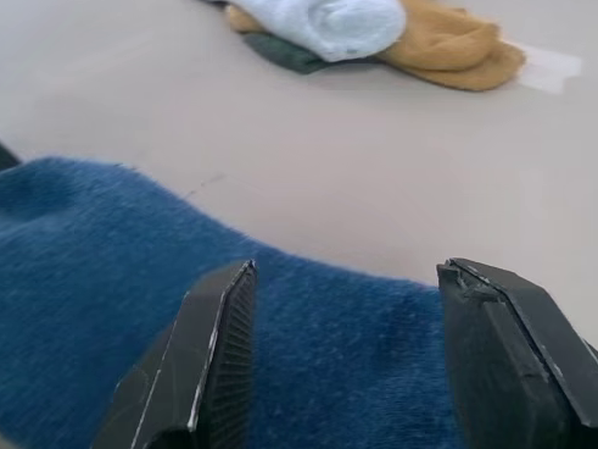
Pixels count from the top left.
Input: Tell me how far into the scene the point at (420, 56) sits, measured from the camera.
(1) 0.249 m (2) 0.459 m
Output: 1
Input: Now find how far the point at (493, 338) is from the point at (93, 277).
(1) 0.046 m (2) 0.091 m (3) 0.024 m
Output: 2
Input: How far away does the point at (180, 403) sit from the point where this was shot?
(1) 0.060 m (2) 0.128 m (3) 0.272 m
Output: 1
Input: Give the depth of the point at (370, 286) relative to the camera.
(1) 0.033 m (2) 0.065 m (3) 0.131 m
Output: 3
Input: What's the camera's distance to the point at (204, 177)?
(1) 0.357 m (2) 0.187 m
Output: 2
